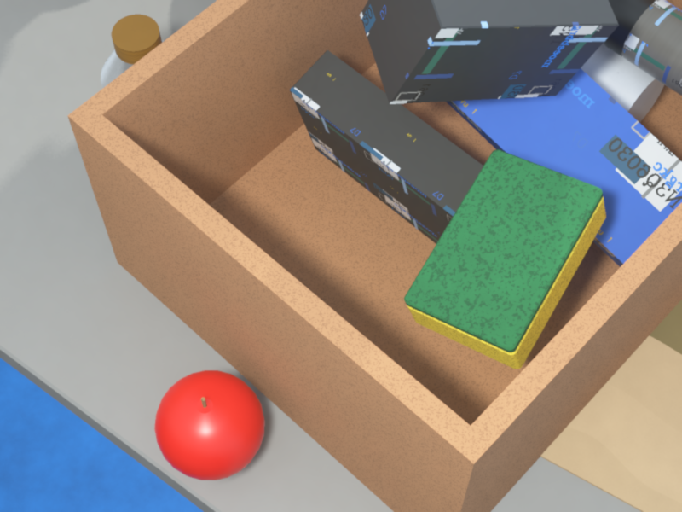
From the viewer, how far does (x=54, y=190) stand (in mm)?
850

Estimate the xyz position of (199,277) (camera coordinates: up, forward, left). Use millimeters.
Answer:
(-13, 700, 83)

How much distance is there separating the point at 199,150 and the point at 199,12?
193mm

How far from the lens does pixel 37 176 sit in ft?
2.810

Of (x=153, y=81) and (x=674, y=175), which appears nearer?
(x=153, y=81)

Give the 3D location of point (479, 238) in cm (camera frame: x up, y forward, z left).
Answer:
(1.0, 68.3, -7.9)

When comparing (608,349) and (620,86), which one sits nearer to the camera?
(608,349)

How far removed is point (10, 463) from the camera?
61.57 inches

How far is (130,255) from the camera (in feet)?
2.565

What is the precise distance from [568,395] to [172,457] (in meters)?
0.235

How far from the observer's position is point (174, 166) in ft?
2.530

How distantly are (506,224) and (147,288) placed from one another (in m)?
0.262

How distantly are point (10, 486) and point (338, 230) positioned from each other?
0.894 metres

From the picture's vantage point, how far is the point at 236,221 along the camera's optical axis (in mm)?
834

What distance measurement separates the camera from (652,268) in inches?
24.57

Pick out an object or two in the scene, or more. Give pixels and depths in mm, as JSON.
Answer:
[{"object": "sponge", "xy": [506, 257], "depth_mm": 673}]

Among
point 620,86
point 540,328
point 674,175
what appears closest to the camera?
point 540,328

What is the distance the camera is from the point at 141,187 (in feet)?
2.176
